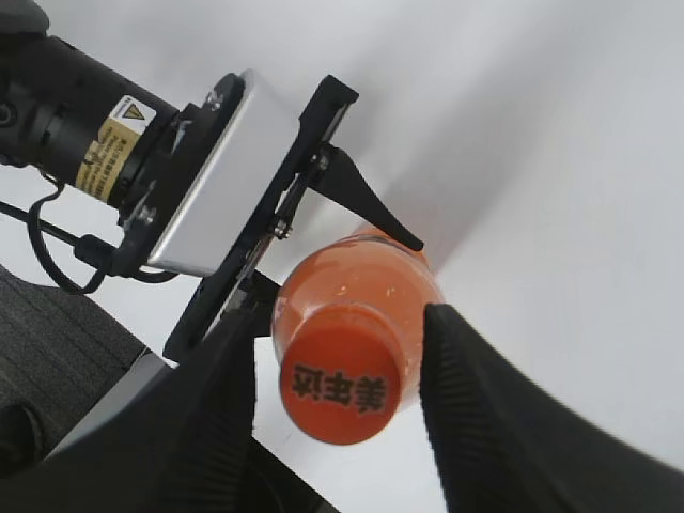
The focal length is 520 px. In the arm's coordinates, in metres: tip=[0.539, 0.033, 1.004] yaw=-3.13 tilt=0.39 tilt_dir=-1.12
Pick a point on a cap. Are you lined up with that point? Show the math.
Cap: pixel (341, 391)
Where the gripper would land: (339, 346)
Error right in the image ≈ 0.002 m
Error up in the image ≈ -0.009 m
Image right, in the arm's axes = (cos(yaw), sin(yaw)) = (cos(-3.13), sin(-3.13)) = (-1.000, -0.012)
Image up, in the arm's axes = (-sin(yaw), cos(yaw)) = (0.012, -1.000)
Move = error right × image right + error up × image up = 0.002 × (-1.000, -0.012) + (-0.009) × (0.012, -1.000) = (-0.002, 0.009) m
Target = tip + move = (0.539, 0.033) + (-0.002, 0.009) = (0.537, 0.042) m
Length of the move = √((-0.002)² + 0.009²) = 0.009 m
Lined up (within 0.02 m)? 0.009 < 0.02, so yes
